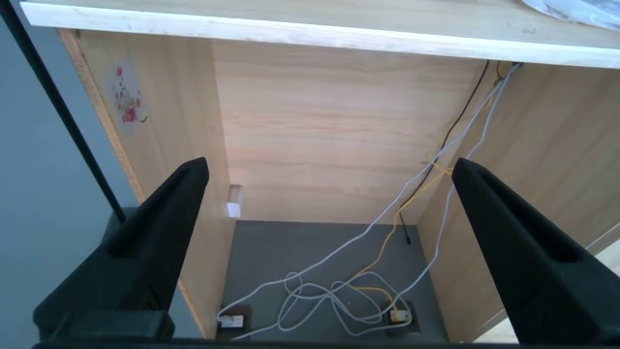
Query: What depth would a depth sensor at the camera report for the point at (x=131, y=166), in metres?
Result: About 0.394 metres
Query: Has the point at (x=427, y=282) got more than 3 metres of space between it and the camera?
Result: No
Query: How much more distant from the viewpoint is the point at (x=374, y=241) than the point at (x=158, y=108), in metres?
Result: About 0.823 metres
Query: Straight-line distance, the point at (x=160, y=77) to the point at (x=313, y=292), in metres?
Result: About 0.893 metres
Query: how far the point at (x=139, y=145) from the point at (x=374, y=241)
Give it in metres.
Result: About 1.039 metres
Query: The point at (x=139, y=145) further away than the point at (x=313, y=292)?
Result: No
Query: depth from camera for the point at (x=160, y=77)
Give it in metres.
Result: About 0.483 metres
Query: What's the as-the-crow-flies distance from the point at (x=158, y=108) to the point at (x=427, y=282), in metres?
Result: About 1.100 metres
